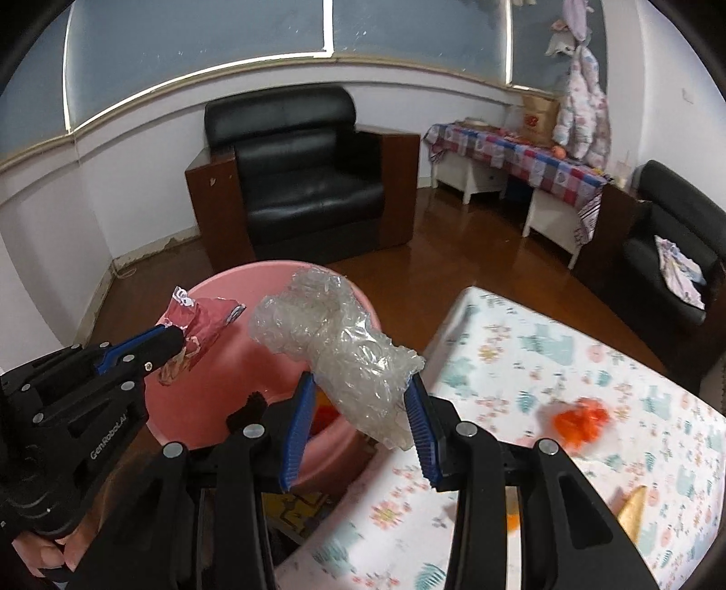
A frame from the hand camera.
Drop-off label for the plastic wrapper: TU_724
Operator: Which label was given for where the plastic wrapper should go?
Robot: The wrapper's drop-off label is TU_724.
Operator: Compute the depth of the table at (590, 363) in camera coordinates. A rough figure will do. Tell me briefly.
Robot: About 9 inches.
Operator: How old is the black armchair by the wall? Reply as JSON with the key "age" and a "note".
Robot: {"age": null, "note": "can't tell the armchair's age from a photo"}
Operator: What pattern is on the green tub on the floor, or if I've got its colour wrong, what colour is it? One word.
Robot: Pink
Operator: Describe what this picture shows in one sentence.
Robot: Black gripper jaws hold crumpled clear plastic near a pink tub, beside a table with a patterned white cloth, in a room with black armchairs.
